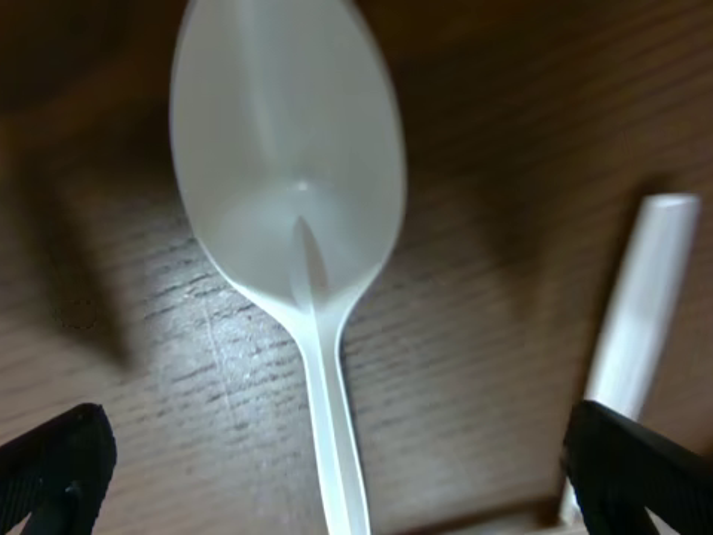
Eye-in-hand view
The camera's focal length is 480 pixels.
- Point <565, 57> from point <248, 399>, distance (centimeters)? Answer in JSON.
- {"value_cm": 9.6}
- Point <34, 146> from point <574, 202>, distance (centimeters)? Answer in JSON.
- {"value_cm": 10.3}
- Point <643, 349> from point <710, 312>, distance (centimeters)? Answer in JSON.
- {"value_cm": 1.8}
- Depth to point <565, 57>, please. Give it in centimeters. Answer in JSON.
- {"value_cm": 8.8}
- Which is nearest the camera out of point <574, 202> and point <180, 488>? Answer in JSON.
- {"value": "point <574, 202>"}
- Point <710, 312> — depth (centimeters)? Answer in JSON.
- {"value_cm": 11.8}
